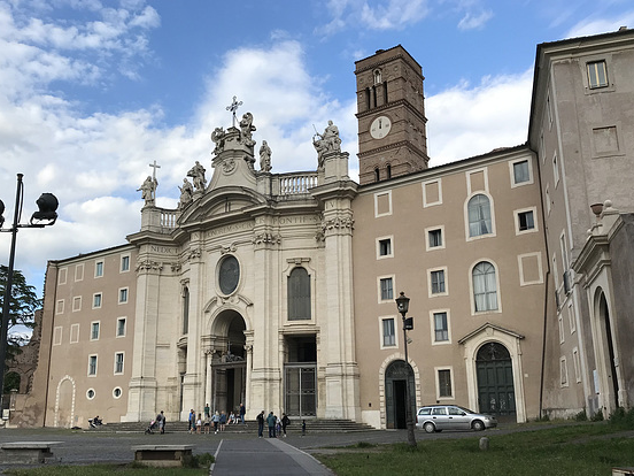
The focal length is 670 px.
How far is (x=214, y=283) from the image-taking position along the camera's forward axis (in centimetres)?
4345

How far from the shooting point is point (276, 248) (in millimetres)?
41597

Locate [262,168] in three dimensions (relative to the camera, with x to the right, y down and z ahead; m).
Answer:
(-3.54, -4.51, 43.43)

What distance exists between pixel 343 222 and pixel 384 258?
330 centimetres

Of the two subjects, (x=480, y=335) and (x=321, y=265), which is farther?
(x=321, y=265)

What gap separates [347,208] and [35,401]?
1207 inches

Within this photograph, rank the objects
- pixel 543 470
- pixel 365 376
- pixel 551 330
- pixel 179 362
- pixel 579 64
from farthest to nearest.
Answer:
pixel 179 362, pixel 365 376, pixel 551 330, pixel 579 64, pixel 543 470

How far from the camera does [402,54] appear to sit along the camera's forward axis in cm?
6395

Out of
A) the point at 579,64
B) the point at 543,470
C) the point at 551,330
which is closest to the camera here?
the point at 543,470

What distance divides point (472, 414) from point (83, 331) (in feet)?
109

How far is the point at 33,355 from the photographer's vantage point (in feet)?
211

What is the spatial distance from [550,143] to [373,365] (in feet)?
51.4

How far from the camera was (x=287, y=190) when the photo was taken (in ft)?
140

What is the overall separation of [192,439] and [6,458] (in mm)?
13708

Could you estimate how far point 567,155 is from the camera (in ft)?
82.1

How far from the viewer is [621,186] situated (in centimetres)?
2432

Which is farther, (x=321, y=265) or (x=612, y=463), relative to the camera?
(x=321, y=265)

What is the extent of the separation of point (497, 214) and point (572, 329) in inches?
378

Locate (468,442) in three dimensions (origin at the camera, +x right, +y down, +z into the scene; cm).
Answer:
(463, 625, 2059)

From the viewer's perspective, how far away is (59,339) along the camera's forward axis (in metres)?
53.3

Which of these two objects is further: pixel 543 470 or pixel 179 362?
pixel 179 362

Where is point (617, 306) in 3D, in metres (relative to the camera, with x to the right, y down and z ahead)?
(8.50, 1.93, 19.06)

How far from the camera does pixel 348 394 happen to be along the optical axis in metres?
36.7
